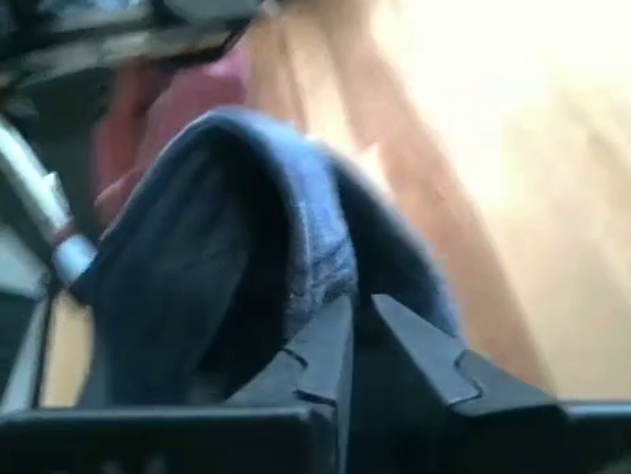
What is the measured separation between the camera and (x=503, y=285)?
221 millimetres

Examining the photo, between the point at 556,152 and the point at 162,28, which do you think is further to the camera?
the point at 556,152

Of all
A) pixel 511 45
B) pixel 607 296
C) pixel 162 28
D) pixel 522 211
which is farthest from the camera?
pixel 511 45

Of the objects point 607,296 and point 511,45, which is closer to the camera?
point 607,296

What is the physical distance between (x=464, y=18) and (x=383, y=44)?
60mm

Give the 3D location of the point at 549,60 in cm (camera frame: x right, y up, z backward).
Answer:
(13.5, 10.2, -25.2)

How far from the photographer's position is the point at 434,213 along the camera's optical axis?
257 millimetres

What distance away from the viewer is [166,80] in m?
0.446

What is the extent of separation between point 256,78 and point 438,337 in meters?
0.372

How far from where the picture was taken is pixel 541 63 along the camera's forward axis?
25.4 centimetres

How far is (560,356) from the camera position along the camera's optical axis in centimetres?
19.6

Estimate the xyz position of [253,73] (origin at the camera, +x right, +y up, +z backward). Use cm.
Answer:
(-5.7, 15.2, -41.1)

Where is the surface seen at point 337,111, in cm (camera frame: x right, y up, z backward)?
(1.7, 9.4, -33.2)

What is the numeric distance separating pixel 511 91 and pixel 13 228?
256 millimetres

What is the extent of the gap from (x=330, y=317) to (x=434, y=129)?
219 millimetres

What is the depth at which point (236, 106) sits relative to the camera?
350 millimetres

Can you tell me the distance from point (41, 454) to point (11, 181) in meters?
0.133

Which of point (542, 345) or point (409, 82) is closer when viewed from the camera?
point (542, 345)

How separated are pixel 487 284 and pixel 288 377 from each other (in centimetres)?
18.5

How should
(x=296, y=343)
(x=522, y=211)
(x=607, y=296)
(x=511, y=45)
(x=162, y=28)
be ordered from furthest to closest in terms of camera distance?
(x=511, y=45) → (x=522, y=211) → (x=607, y=296) → (x=162, y=28) → (x=296, y=343)

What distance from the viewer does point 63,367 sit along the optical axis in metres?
0.405

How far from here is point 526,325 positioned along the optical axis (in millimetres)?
209

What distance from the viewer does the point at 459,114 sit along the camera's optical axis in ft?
0.895
